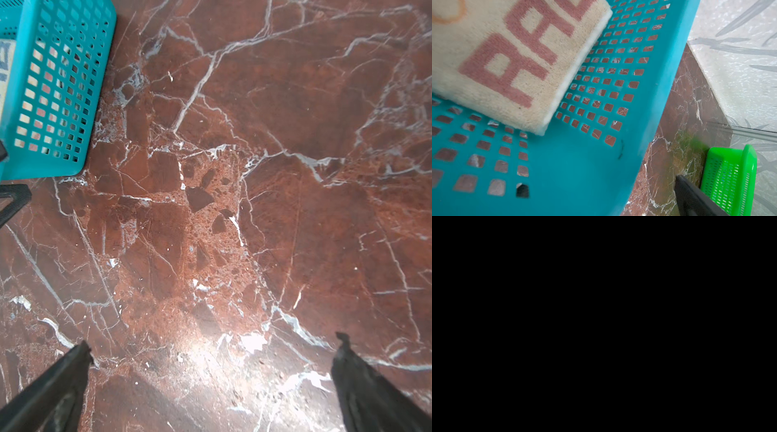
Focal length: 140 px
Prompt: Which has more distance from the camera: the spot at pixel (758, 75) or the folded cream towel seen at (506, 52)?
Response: The spot at pixel (758, 75).

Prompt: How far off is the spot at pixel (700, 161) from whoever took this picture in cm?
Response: 43.8 cm.

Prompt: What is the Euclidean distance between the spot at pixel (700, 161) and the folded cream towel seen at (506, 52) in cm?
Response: 54.2 cm.

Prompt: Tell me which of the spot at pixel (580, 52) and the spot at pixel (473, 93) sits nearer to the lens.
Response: The spot at pixel (473, 93).

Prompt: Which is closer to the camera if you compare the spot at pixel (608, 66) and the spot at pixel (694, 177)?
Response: The spot at pixel (608, 66).

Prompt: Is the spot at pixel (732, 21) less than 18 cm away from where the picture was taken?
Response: No.

